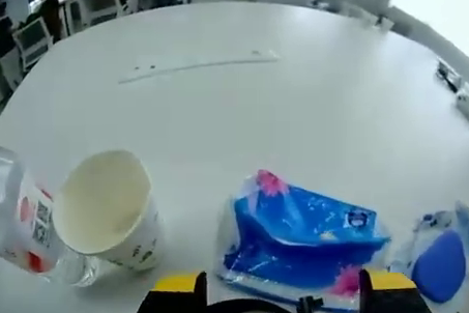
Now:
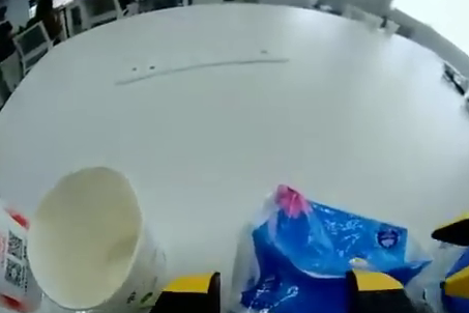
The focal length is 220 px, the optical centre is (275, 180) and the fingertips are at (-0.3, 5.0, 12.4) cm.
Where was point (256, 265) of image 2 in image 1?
[237, 234]
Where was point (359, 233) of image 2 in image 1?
[331, 213]
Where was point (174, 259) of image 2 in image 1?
[171, 225]
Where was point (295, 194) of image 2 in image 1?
[274, 177]
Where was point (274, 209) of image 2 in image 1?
[255, 189]
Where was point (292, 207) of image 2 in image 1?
[270, 188]
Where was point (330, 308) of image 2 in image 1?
[300, 272]
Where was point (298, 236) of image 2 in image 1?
[275, 212]
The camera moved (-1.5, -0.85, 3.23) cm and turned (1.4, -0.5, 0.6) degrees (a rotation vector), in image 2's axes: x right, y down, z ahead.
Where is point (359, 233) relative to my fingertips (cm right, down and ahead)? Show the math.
In image 1: (331, 213)
Lens distortion: too large to triangulate
Depth ≈ 17.2 cm
Right of the camera ≈ 7.1 cm
Down from the camera ≈ 4.5 cm
Offset = (right, down, depth) − fingertips = (7.1, 4.5, 17.2) − (-0.3, 5.0, 12.4) = (7.4, -0.5, 4.8) cm
Between the fingers? no
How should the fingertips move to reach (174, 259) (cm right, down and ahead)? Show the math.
In image 1: (171, 225)
Lens distortion: too large to triangulate
Depth ≈ 14.0 cm
Right of the camera ≈ -7.3 cm
Down from the camera ≈ 5.8 cm
Offset = (right, down, depth) − fingertips = (-7.3, 5.8, 14.0) − (-0.3, 5.0, 12.4) = (-7.0, 0.8, 1.6) cm
Between the fingers? no
